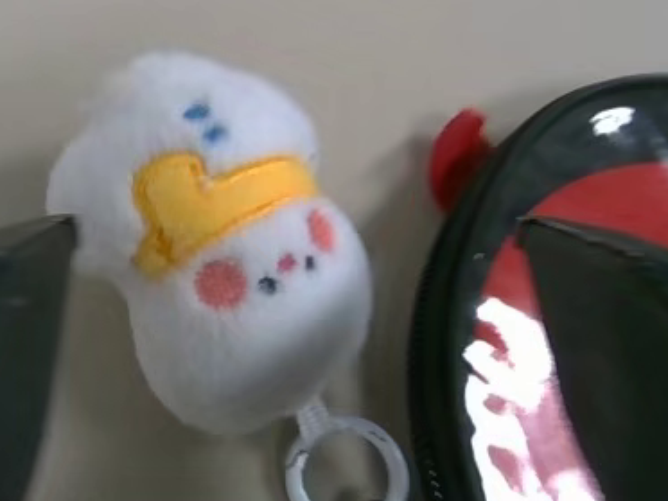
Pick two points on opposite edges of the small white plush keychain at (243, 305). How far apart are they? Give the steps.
Physical span ≈ 4.4 cm
Edges: (139, 358), (362, 247)
Span in the image = √((362 − 139)² + (358 − 247)²) = 249 px
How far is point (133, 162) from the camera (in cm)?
12.1
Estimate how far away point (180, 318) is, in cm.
11.5
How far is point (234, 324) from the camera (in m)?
0.114
